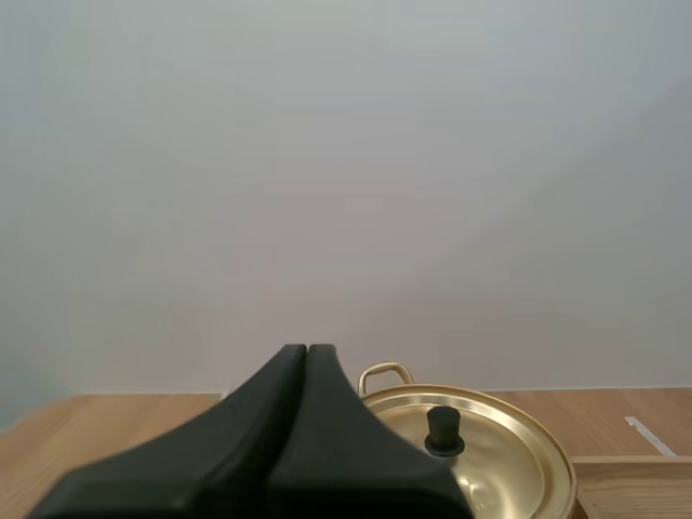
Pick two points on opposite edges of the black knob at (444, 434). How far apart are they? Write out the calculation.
Real span ≈ 3.3 cm
Endpoints: (444, 406), (444, 456)
Span in pixels = 456 − 406 = 50 px
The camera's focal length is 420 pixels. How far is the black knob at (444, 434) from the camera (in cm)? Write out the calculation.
Depth = focal length × real span ÷ span in pixels = 420 × 3.3 ÷ 50 = 27.7 cm
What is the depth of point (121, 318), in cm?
48.5
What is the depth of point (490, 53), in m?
0.414
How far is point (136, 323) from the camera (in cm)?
48.7
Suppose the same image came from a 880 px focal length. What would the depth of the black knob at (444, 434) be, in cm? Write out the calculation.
Depth = focal length × real span ÷ span in pixels = 880 × 3.3 ÷ 50 = 58.1 cm
